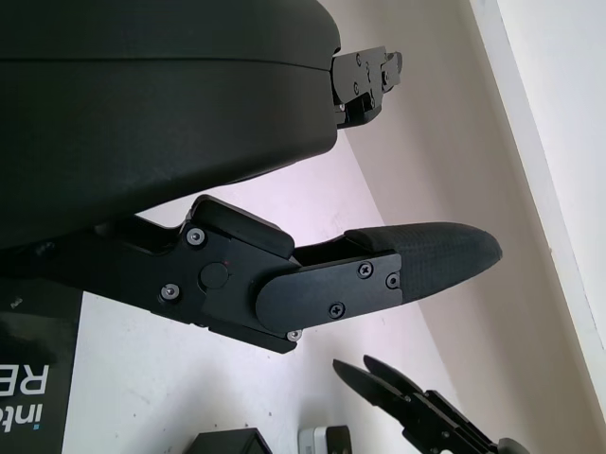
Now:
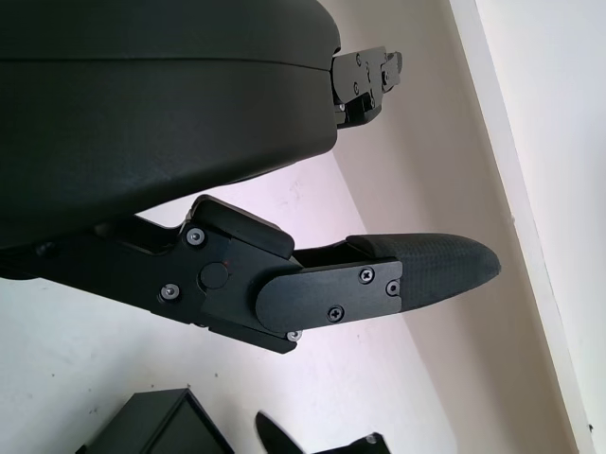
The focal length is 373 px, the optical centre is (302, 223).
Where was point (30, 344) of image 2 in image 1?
[116, 385]
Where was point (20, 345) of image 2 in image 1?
[108, 386]
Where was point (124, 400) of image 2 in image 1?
[191, 440]
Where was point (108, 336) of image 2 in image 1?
[179, 376]
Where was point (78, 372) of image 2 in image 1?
[154, 411]
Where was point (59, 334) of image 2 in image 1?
[139, 374]
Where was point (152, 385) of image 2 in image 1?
[216, 424]
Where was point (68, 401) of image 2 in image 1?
[147, 441]
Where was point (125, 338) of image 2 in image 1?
[193, 377]
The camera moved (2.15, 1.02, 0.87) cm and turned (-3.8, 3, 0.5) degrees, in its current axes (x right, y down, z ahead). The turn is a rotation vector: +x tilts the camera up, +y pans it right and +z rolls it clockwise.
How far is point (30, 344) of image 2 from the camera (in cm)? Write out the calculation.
Match in image 1: (116, 385)
Lens distortion: small
With the camera's turn undone = (116, 385) rotated by (3.8, -3, -0.5) degrees = (98, 362)
Parallax in x = 98 − 30 = 68 px
Pixels from centre = 98 − 302 = -204 px
Depth = (focal length × move right − pixels from centre × move ahead) / parallax = (373 × 2.15 − (-204) × 0.87) / 68 = (801.95 − (-177.48)) / 68 = 979.43 / 68 = 14.4 cm
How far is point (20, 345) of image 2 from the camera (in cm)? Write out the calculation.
Match in image 1: (108, 386)
Lens distortion: small
With the camera's turn undone = (108, 386) rotated by (3.8, -3, -0.5) degrees = (89, 363)
Parallax in x = 89 − 20 = 69 px
Pixels from centre = 89 − 302 = -213 px
Depth = (focal length × move right − pixels from centre × move ahead) / parallax = (373 × 2.15 − (-213) × 0.87) / 69 = (801.95 − (-185.31)) / 69 = 987.26 / 69 = 14.3 cm
